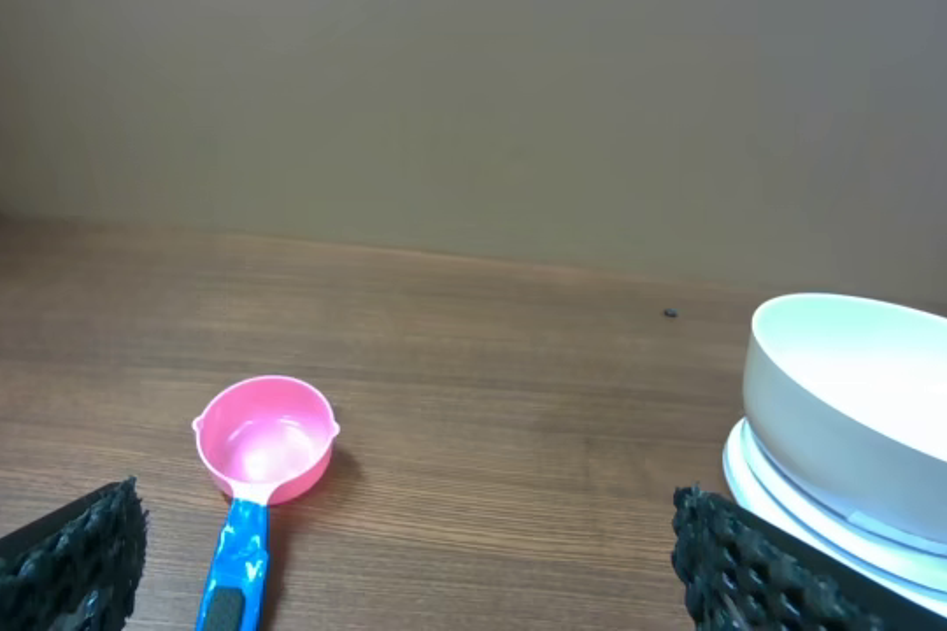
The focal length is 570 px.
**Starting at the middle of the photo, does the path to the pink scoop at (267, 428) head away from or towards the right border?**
Away from

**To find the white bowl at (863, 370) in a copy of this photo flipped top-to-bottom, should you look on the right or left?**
Right

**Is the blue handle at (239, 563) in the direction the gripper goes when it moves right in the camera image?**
No

